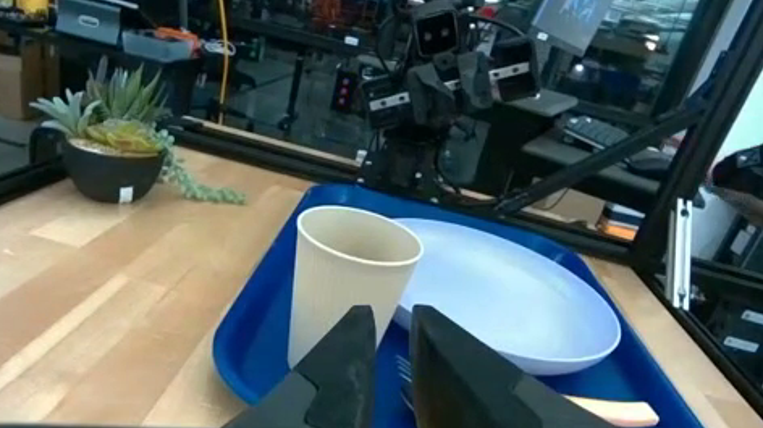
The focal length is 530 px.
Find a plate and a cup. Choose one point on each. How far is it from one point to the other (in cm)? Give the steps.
Plate: at (503, 289), depth ≈ 53.9 cm
Cup: at (345, 238), depth ≈ 36.4 cm
Offset across the image ≈ 17.3 cm
Depth offset = 53.9 - 36.4 = 17.5 cm
Distance = √(offset across the image² + depth offset²) = √(17.3² + 17.5²) = 24.6 cm
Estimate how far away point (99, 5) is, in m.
1.934
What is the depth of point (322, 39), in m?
3.661
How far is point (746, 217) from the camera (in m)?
0.832
